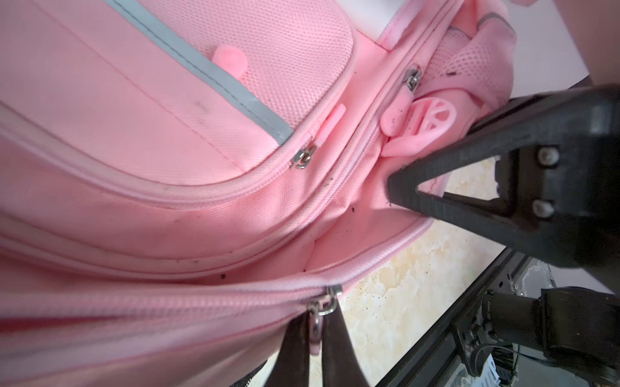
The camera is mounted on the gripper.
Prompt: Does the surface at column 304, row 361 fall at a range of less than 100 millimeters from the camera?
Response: Yes.

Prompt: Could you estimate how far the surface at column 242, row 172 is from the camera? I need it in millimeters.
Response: 91

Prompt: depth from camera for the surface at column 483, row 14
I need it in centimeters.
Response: 13.5

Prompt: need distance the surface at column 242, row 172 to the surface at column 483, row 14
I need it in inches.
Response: 6.8

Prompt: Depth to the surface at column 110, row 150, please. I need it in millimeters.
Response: 78

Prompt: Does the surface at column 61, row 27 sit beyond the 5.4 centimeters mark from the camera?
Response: Yes.

